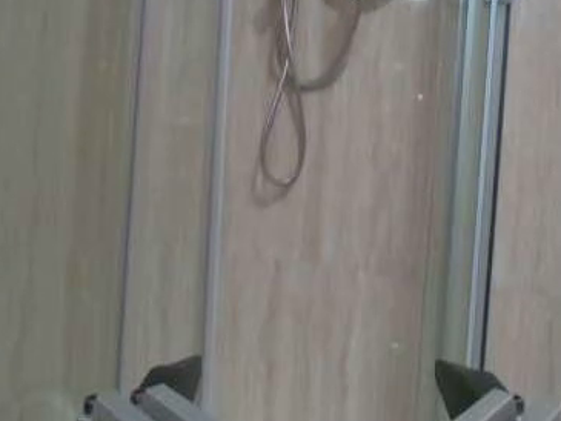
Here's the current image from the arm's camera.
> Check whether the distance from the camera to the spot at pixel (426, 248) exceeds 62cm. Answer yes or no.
yes
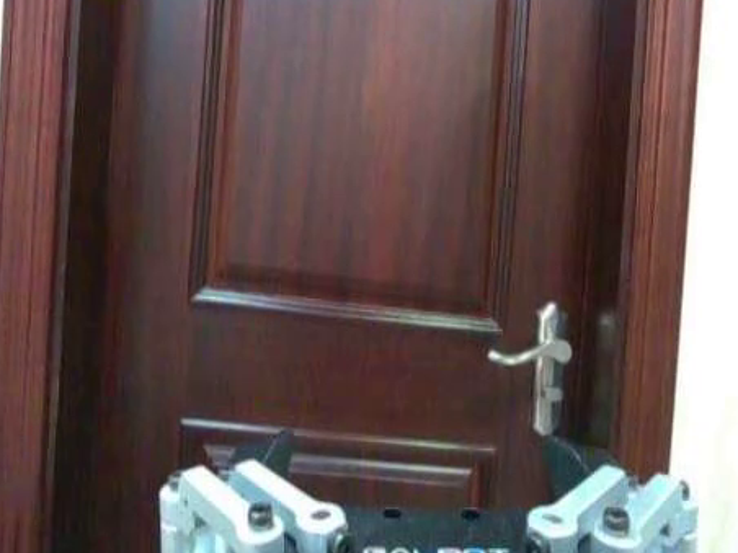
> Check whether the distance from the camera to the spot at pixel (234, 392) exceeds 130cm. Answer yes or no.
no
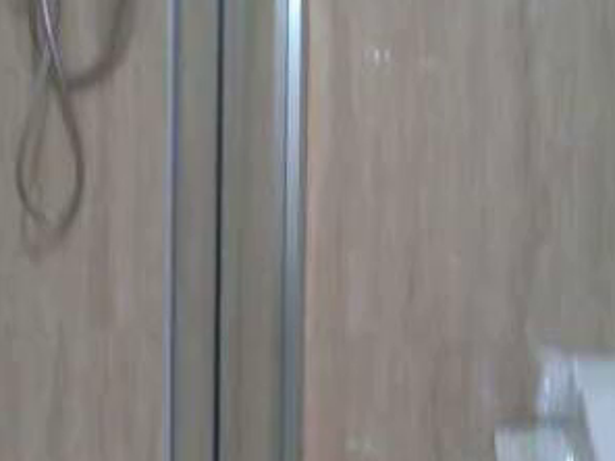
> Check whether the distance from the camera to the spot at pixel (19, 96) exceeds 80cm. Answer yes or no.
yes
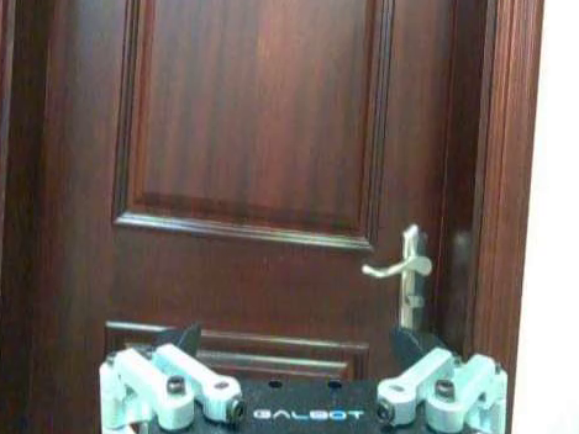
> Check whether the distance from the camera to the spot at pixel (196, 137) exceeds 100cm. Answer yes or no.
no
